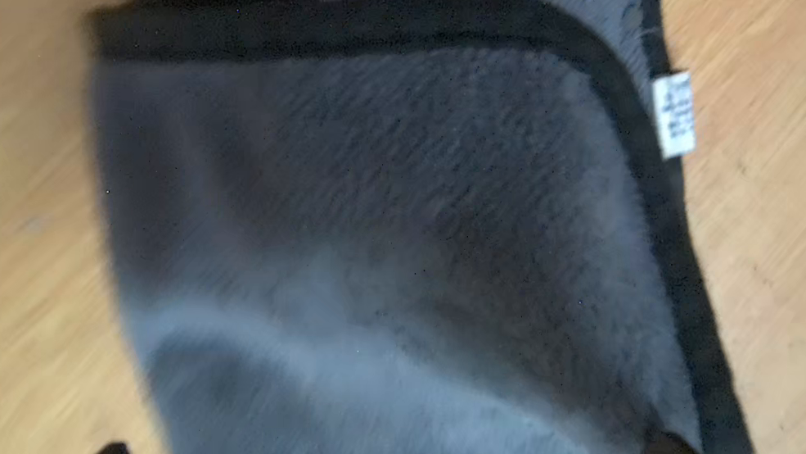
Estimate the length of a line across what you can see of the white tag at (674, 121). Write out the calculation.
Actual size ≈ 2.2 cm
Edges: (669, 75), (679, 156)
Apparent size = sqrt((679 - 669)^2 + (156 - 75)^2) = 82 px
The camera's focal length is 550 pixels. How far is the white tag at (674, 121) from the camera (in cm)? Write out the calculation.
Depth = focal length * actual size / apparent size = 550 * 2.2 / 82 = 14.8 cm
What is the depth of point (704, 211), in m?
0.163
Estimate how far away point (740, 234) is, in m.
0.164
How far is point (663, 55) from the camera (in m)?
0.154
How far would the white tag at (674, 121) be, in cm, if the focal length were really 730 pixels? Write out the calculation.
Depth = focal length * actual size / apparent size = 730 * 2.2 / 82 = 19.6 cm
